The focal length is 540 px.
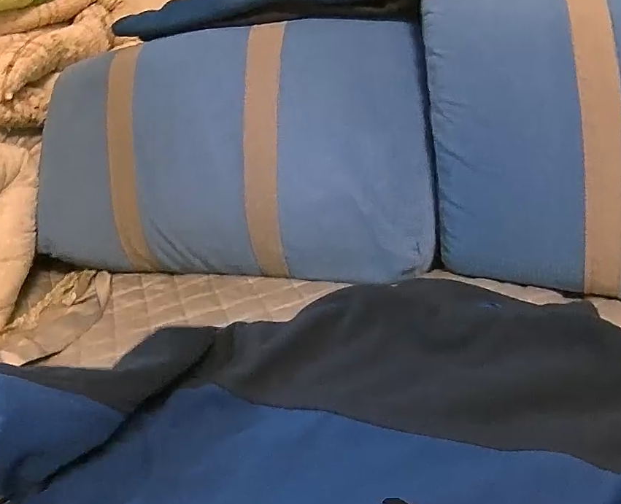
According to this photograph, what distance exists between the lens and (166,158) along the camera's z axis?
0.668 m

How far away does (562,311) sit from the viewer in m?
0.408

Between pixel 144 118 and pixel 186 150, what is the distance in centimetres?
8.1

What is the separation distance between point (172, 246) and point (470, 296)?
40.5cm

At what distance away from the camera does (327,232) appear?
24.10 inches

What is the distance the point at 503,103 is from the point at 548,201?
10.2 cm

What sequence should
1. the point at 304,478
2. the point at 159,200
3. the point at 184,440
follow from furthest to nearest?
the point at 159,200, the point at 184,440, the point at 304,478

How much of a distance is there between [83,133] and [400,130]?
432mm

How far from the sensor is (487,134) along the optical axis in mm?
525

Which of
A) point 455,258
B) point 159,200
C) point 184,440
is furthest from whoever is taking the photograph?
point 159,200

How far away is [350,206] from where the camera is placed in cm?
59.5

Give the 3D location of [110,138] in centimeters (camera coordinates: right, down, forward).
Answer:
(-26.1, -16.1, 69.5)

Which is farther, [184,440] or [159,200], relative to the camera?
[159,200]

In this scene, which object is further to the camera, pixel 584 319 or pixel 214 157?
pixel 214 157

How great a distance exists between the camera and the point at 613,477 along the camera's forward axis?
27.4 cm

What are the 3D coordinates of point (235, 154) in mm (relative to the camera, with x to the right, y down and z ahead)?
(-85, -116, 636)

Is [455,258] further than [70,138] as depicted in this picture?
No

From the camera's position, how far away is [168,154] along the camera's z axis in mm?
666

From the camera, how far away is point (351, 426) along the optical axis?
14.70 inches

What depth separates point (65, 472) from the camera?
0.363m

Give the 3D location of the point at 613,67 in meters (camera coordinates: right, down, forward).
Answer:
(0.295, -0.188, 0.445)

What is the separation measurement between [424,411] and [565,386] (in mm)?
106

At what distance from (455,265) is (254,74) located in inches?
12.31
